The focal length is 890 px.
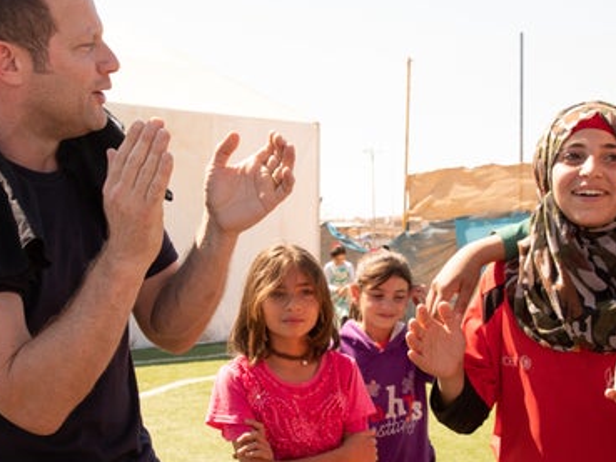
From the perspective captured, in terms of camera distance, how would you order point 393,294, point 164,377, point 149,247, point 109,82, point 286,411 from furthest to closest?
point 164,377
point 393,294
point 286,411
point 109,82
point 149,247

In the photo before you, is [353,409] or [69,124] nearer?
[69,124]

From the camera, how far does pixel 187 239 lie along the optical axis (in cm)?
1396

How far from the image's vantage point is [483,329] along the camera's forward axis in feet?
7.88

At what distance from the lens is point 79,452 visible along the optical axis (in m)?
2.00

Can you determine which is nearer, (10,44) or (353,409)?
(10,44)

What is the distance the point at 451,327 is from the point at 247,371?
80cm

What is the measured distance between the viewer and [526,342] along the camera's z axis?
2.27 m

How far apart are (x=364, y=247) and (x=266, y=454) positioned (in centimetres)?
1342

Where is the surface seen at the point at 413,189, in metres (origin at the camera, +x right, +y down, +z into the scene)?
(1.73, -0.68, 14.62)

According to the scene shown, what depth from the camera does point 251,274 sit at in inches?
119

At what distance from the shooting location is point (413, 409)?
11.0 ft

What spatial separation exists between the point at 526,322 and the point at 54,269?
1140 millimetres

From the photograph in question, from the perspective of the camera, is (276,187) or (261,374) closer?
(276,187)

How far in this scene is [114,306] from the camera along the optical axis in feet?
5.85

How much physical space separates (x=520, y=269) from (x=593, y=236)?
0.26m

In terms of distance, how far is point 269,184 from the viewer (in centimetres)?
238

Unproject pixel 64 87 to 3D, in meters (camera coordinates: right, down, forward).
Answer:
(-0.51, -0.30, 2.00)

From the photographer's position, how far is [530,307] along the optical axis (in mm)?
2216

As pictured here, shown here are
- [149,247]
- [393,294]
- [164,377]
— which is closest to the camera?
[149,247]

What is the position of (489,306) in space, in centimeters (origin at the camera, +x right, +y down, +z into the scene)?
(50, 21, 242)

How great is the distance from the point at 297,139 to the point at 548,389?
12891mm

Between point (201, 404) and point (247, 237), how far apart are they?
629 cm
